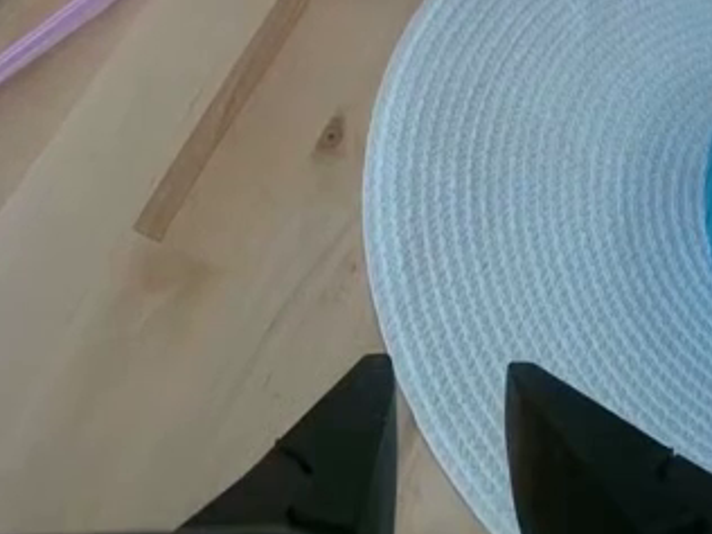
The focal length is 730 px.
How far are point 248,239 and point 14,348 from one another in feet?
0.281

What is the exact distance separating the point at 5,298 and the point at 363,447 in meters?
0.215

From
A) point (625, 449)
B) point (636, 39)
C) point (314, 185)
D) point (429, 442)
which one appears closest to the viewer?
point (625, 449)

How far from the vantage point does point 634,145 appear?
0.290 m

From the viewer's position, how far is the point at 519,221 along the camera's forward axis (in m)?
0.275

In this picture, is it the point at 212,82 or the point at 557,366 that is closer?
the point at 557,366

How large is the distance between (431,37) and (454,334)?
12.5 centimetres

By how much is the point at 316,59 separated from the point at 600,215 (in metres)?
0.128

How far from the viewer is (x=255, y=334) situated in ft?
0.841

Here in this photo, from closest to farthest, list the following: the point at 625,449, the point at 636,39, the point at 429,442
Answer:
the point at 625,449
the point at 429,442
the point at 636,39

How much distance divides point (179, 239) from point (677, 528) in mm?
227

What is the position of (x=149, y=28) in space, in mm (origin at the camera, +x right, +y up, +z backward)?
(-81, 94, -292)

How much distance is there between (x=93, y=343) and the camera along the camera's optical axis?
252mm

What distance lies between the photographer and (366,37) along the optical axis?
298mm

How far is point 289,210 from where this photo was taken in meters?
0.272

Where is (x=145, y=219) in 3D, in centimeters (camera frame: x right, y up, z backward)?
(-7.5, 1.7, -26.7)

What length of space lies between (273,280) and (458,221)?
0.072 m

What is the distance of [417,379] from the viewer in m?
0.254

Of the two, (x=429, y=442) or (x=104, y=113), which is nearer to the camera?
(x=429, y=442)

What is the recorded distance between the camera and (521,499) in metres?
0.094

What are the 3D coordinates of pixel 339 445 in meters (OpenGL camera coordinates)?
(-0.002, -0.019, -0.077)

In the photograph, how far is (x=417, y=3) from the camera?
305 mm

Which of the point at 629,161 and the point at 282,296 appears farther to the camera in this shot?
the point at 629,161
